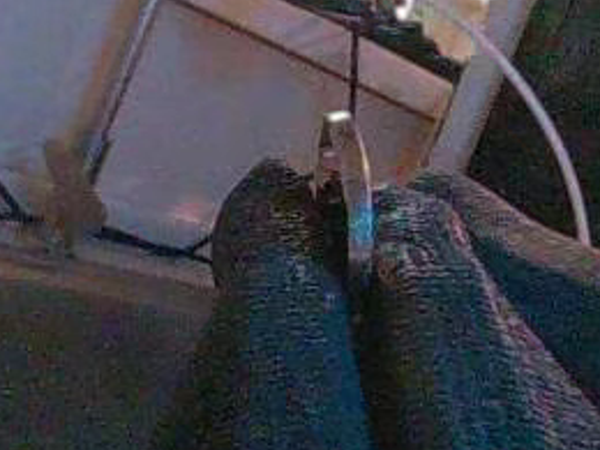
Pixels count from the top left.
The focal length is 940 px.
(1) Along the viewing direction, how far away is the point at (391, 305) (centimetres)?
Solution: 7.6 cm
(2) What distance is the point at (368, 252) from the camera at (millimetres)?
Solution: 83 mm
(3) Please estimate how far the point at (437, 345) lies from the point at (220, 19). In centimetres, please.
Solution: 63.0 cm
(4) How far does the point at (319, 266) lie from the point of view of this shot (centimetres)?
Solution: 8.0 cm
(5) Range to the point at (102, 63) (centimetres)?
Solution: 63.0 cm
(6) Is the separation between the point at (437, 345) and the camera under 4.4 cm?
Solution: no
